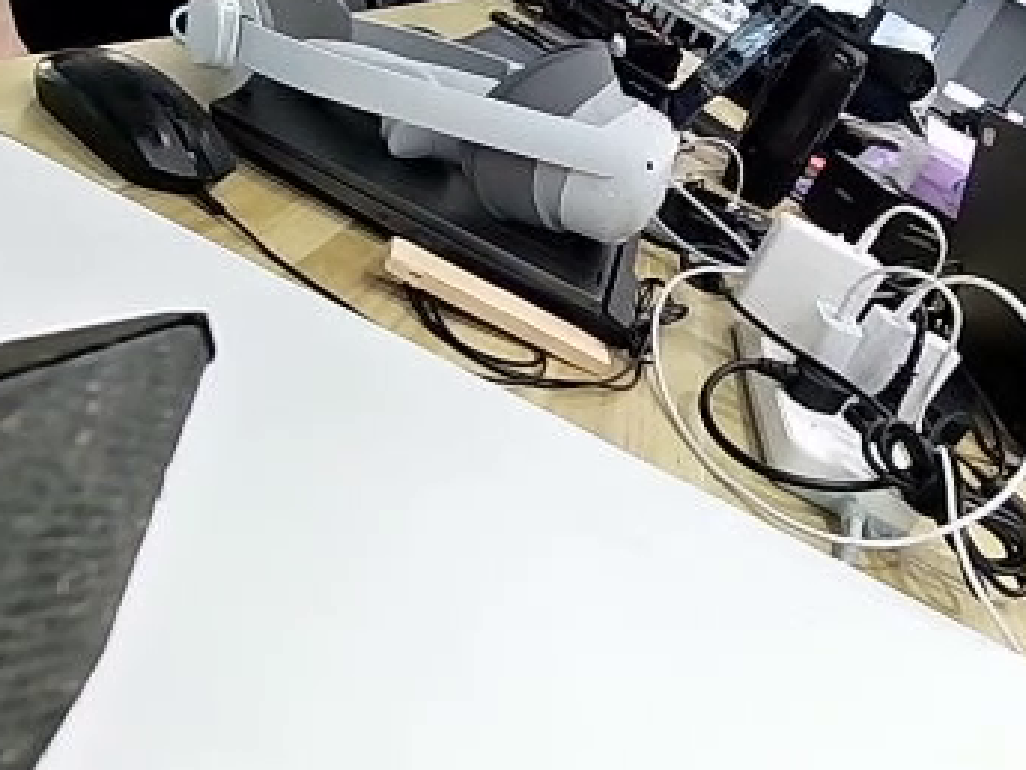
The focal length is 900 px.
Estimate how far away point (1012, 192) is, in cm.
90.5
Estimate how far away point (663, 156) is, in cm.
55.5
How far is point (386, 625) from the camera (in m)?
0.279
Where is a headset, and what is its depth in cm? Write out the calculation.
Position in the image: (559, 147)
Edge pixels: (186, 46), (674, 160)
Size in the image = √((674 - 186)² + (160 - 46)²) = 501 px
Real size ≈ 28.8 cm
Depth = focal length × real size / size in the image = 900 × 28.8 / 501 = 51.7 cm
